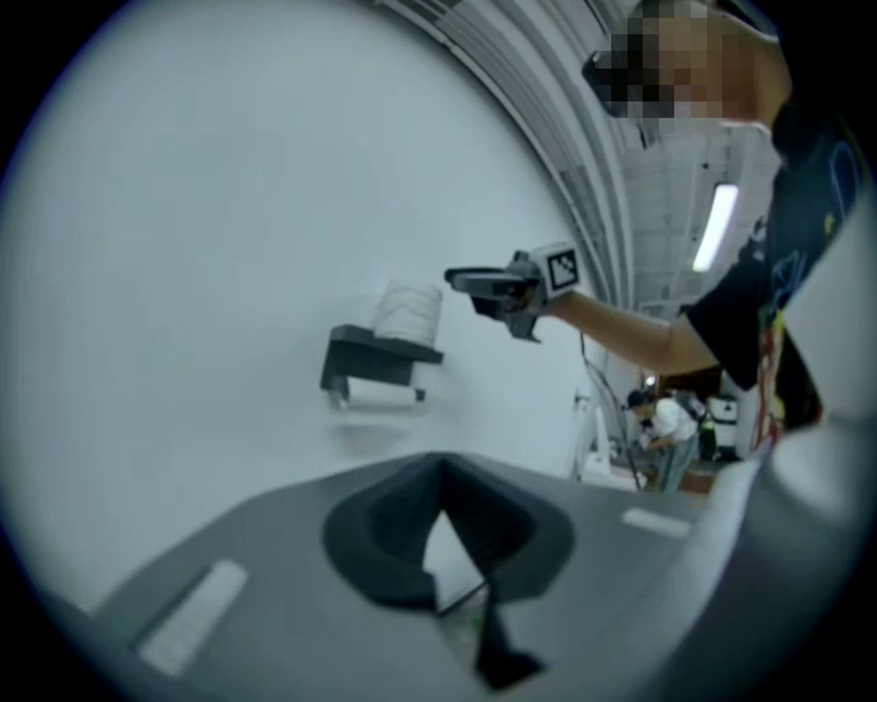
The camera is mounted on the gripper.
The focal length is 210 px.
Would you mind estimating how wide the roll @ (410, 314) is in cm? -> The true width of the roll @ (410, 314) is 10.1cm.
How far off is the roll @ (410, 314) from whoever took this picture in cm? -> From the viewpoint of this photo, the roll @ (410, 314) is 29.9cm away.
